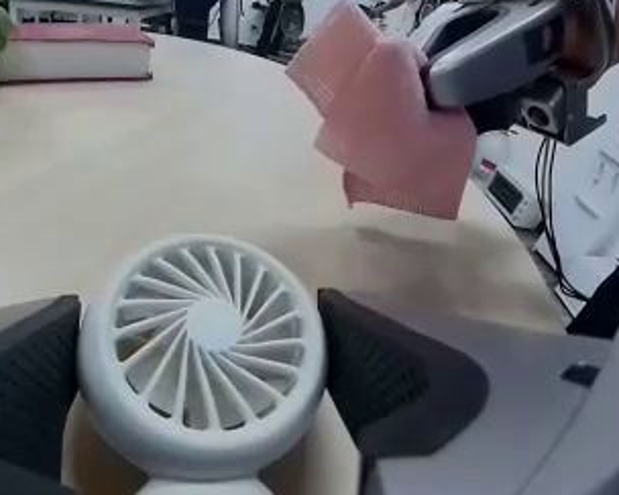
Prompt: Where along the depth axis is the point at (127, 74), counting from the camera? Roughly is fine.
Response: 28 centimetres

Prompt: distance camera the small white fan at (200, 351)
Roughly is fine.
Response: 7 centimetres

Prompt: how far away is the cloth at (387, 121) from the camera in this shot
Roughly is fine.
Response: 14 centimetres

Prompt: For this image, is the camera closer to the point at (192, 322) or not, when compared with the point at (125, 53)? Answer yes or no.
Response: yes

Prompt: Looking at this photo, is the point at (245, 280) farther from the camera than the point at (141, 223)? Answer yes or no.
Response: no

Prompt: Between the point at (404, 72) and the point at (247, 90), what's closest to the camera?
Response: the point at (404, 72)

Prompt: How far is it from the small white fan at (200, 351) over to the cloth at (387, 121)? Roughly is fine.
Response: 12 centimetres

